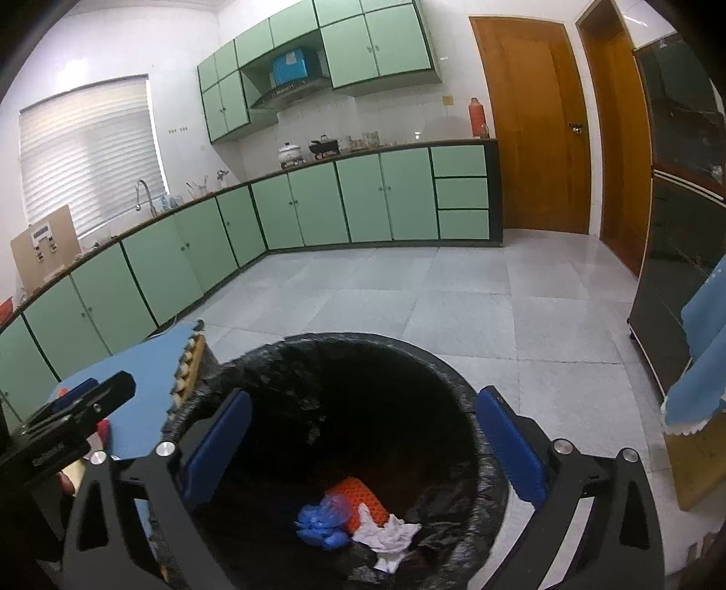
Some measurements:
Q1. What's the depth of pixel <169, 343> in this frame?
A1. 17.6 inches, roughly.

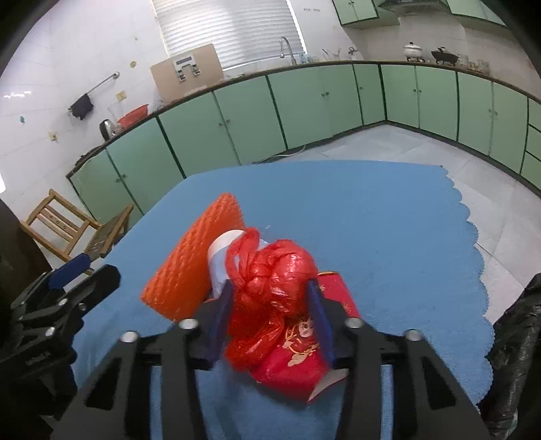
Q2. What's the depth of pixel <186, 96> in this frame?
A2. 46.5 inches, roughly.

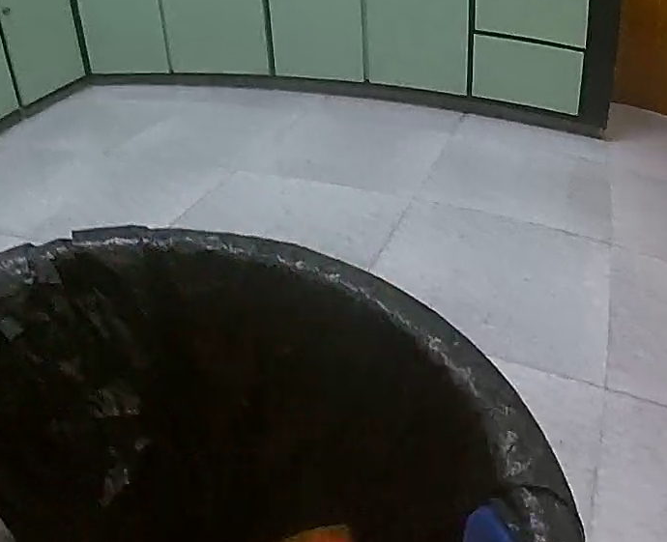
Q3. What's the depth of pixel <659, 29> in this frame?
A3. 75.9 inches, roughly.

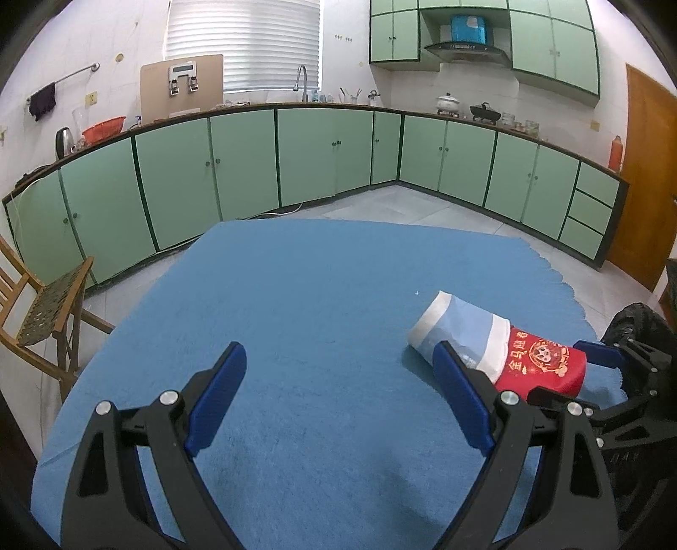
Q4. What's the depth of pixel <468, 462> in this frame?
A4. 4.9 inches, roughly.

